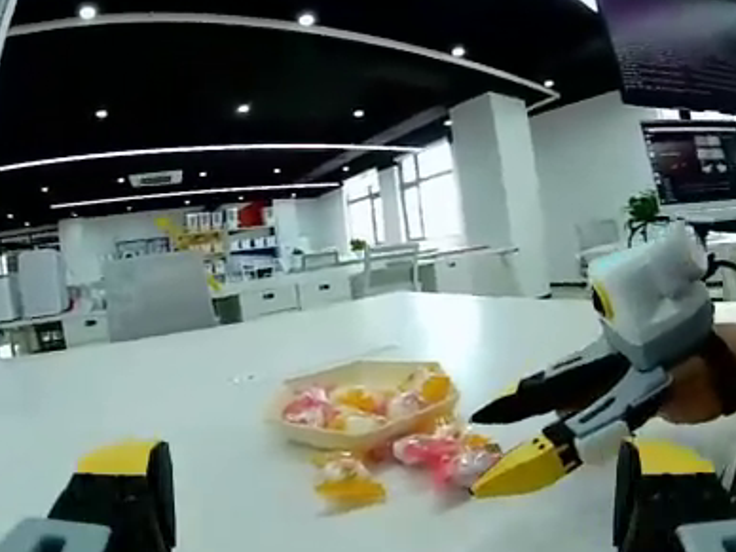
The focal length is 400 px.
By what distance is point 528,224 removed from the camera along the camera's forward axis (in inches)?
164.18

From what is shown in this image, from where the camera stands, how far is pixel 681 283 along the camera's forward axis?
0.587ft

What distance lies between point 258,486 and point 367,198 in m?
5.586

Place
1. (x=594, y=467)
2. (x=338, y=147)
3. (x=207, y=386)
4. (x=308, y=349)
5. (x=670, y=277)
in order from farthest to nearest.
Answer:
(x=338, y=147) > (x=308, y=349) > (x=207, y=386) > (x=594, y=467) > (x=670, y=277)

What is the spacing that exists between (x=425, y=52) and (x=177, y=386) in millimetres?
3613

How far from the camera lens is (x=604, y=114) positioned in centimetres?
405.4

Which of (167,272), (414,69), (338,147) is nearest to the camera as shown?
(167,272)

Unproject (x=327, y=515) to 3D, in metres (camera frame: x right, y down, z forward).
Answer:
(-0.032, 0.175, 0.256)

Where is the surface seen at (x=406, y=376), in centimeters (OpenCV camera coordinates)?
(4.8, 12.7, 49.3)

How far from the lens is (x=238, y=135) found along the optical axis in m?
5.077

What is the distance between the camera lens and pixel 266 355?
0.751 metres

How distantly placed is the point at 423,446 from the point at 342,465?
0.065 m

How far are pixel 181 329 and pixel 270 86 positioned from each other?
3.315m

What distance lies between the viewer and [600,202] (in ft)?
14.015

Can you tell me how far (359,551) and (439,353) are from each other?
44.6 cm

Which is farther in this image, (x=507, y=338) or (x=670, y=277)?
(x=507, y=338)

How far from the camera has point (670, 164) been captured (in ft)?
2.418

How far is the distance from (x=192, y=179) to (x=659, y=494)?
6.568 metres

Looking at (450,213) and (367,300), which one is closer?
(367,300)

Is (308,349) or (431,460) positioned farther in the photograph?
(308,349)

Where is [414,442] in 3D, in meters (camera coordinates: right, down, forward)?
(0.035, 0.134, 0.300)

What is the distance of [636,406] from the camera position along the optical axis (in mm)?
180

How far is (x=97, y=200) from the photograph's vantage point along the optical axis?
5152 millimetres
